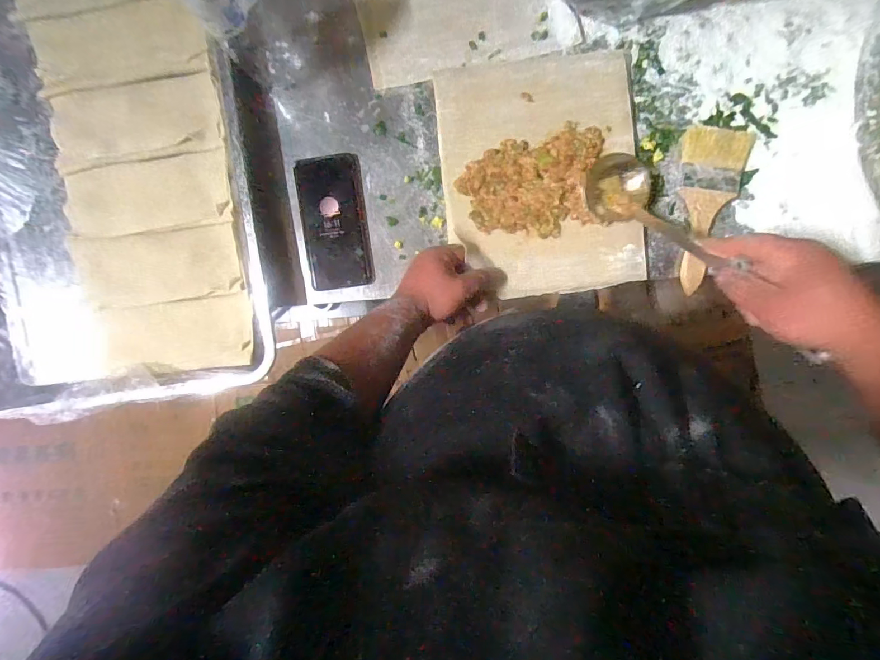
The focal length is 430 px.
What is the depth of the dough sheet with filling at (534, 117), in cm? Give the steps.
Edge pixels: (532, 58), (558, 293)
Real size parallel to the image plane ≈ 29.0 cm
Size in pixels = √((558 - 532)² + (293 - 58)²) = 236 px
Distance = focal length · real size / size in pixels = 430 · 29.0 / 236 = 52.8 cm
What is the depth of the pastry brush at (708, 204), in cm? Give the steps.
Edge pixels: (740, 131), (687, 295)
Real size parallel to the image plane ≈ 20.8 cm
Size in pixels = √((740 - 687)² + (295 - 131)²) = 172 px
Distance = focal length · real size / size in pixels = 430 · 20.8 / 172 = 52.0 cm
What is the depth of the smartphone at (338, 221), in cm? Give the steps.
Edge pixels: (324, 156), (344, 288)
Real size parallel to the image plane ≈ 16.8 cm
Size in pixels = √((344 - 324)² + (288 - 156)²) = 134 px
Distance = focal length · real size / size in pixels = 430 · 16.8 / 134 = 53.9 cm
